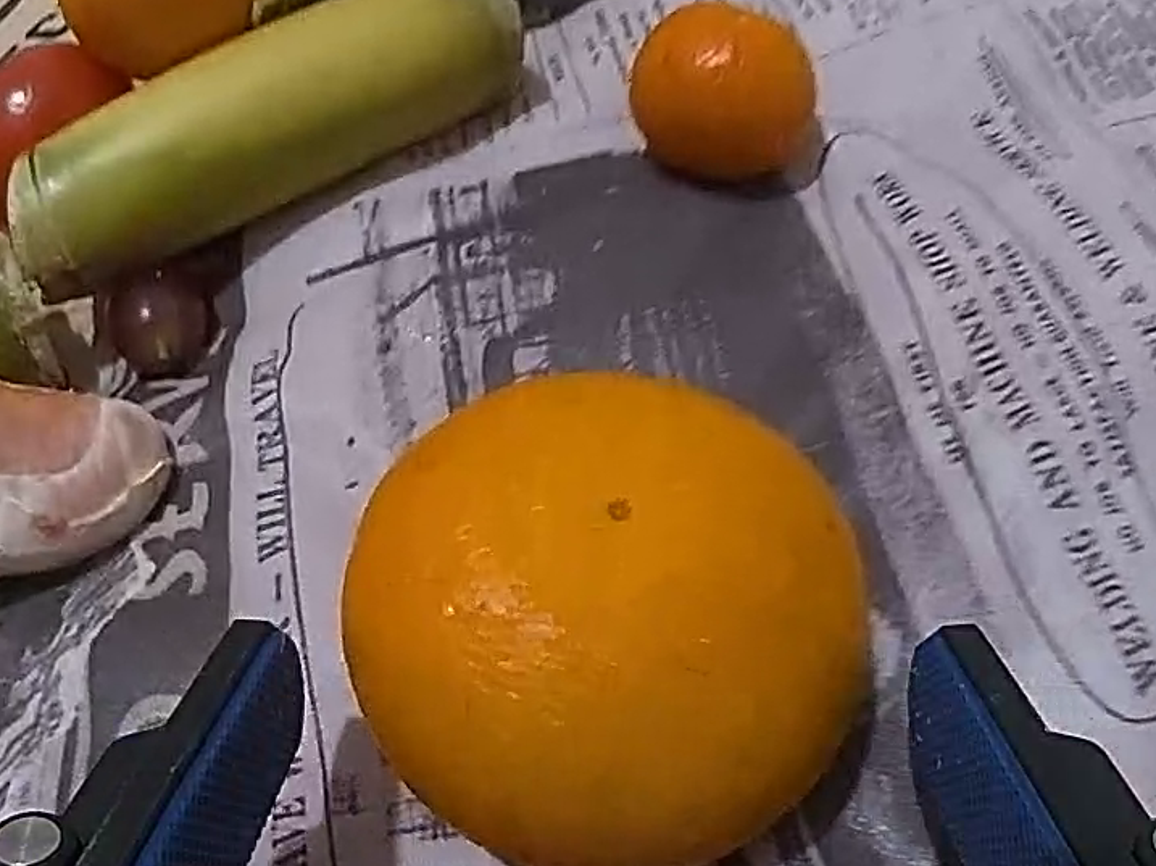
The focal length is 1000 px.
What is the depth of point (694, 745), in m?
0.092
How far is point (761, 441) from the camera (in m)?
0.112
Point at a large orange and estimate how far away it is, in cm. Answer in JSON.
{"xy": [607, 637], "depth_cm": 9.1}
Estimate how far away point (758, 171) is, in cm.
18.7
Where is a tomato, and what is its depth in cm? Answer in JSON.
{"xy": [33, 92], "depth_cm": 19.1}
